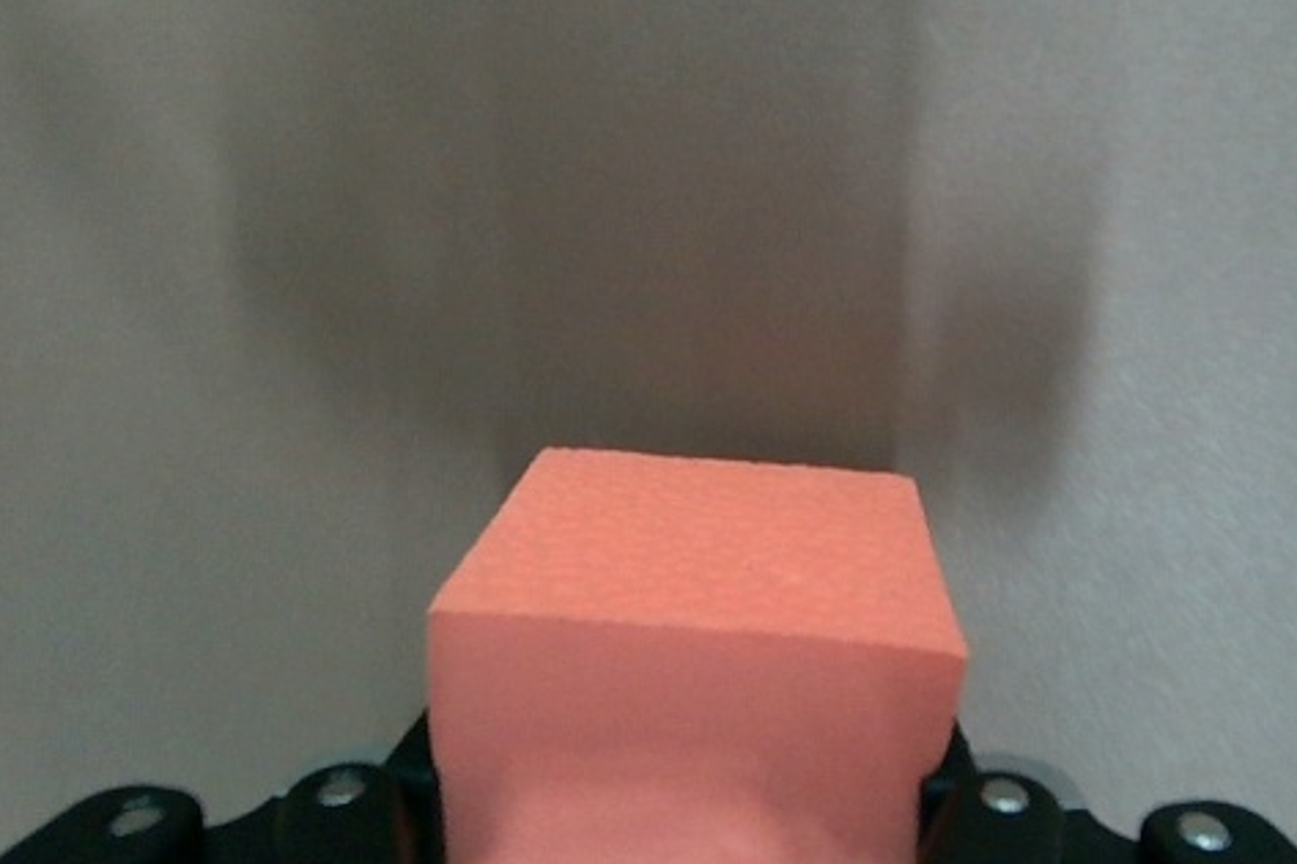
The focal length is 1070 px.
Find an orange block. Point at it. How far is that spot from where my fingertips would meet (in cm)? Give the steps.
Where the fingertips would meet: pixel (701, 731), depth ≈ 16.4 cm
Orange block: pixel (700, 659), depth ≈ 11.4 cm
Ahead = object depth − fingertip depth = 11.4 − 16.4 = -5.0 cm
Right of the fingertips ≈ 0.3 cm
Down from the fingertips ≈ -2.7 cm
Straight-line distance = √(ahead² + right² + down²) = √((-5.0)² + 0.3² + (-2.7)²) = 5.7 cm
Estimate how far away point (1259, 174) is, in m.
0.160
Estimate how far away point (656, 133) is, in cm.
17.4
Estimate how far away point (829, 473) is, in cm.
16.5
